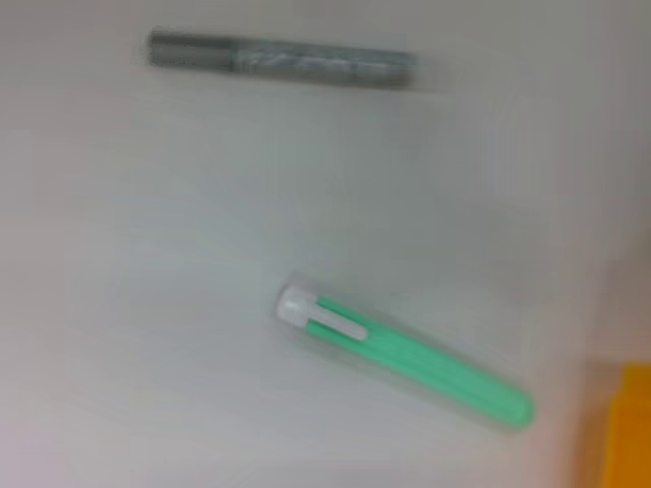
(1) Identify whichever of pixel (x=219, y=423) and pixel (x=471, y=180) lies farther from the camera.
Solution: pixel (x=471, y=180)
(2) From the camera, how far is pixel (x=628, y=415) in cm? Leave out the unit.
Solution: 25.6
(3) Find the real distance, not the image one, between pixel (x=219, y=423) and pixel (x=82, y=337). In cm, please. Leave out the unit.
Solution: 6.1
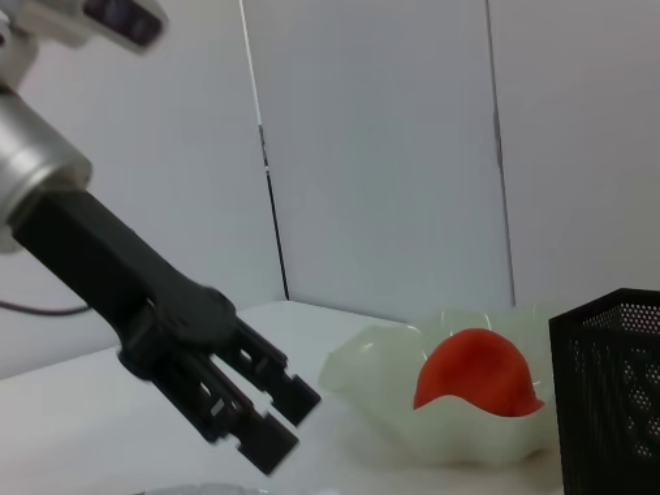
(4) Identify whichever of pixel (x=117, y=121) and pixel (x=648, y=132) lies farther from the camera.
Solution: pixel (x=117, y=121)
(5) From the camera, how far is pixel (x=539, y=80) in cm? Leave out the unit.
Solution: 64.2
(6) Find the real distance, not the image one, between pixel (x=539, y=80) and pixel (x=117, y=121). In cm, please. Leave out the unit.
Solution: 49.2
